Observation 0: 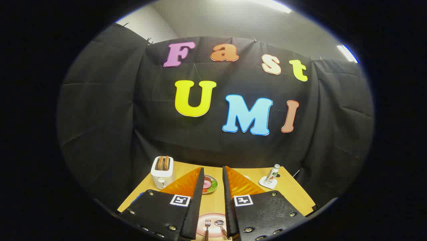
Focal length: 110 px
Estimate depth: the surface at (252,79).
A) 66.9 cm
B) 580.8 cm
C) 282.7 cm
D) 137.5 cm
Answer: A)
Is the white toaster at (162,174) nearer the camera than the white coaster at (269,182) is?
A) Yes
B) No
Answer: A)
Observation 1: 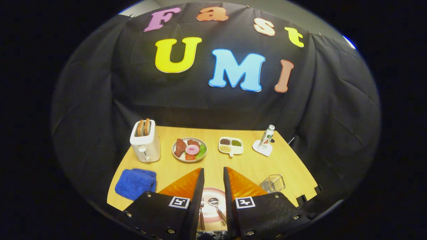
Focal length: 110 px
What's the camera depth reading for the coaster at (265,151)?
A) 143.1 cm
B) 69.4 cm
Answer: B)
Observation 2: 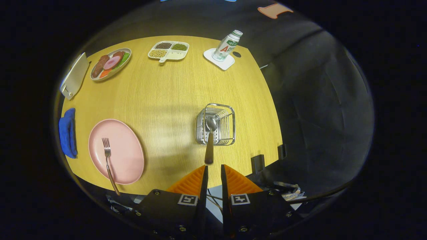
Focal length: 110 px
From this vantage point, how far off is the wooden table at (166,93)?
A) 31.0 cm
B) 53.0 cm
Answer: A)
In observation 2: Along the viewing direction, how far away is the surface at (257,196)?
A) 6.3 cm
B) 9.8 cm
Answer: A)
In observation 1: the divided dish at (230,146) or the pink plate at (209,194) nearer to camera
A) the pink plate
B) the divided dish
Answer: A)
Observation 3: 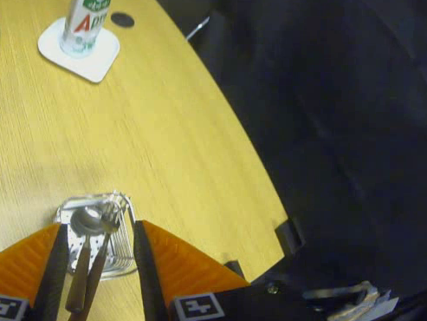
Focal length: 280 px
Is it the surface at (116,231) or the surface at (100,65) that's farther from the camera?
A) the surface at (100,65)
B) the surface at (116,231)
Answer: A)
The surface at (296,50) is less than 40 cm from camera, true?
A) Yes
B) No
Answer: B)
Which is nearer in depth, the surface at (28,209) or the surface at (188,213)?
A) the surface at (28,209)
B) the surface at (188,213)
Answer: A)
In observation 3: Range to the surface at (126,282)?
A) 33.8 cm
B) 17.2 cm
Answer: A)
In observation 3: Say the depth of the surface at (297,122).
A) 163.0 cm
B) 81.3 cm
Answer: B)
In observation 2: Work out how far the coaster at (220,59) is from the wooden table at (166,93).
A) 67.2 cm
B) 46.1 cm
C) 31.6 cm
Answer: C)
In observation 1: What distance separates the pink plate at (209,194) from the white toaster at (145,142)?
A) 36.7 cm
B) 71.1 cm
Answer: A)
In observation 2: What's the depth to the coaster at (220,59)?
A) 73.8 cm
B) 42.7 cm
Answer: B)
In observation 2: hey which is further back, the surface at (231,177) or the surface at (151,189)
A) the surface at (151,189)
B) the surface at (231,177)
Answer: A)
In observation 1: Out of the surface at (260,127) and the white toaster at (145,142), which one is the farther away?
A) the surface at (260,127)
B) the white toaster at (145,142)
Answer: A)
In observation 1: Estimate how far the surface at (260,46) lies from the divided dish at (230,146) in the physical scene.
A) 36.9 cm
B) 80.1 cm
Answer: B)
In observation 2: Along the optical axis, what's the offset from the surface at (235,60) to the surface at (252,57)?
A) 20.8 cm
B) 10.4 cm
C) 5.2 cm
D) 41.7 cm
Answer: B)
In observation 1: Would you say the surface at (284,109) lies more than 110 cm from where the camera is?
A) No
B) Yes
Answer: A)
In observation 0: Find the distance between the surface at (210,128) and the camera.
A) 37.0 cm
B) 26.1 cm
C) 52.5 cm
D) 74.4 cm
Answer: D)
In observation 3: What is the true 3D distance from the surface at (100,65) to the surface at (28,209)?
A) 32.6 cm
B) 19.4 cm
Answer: A)
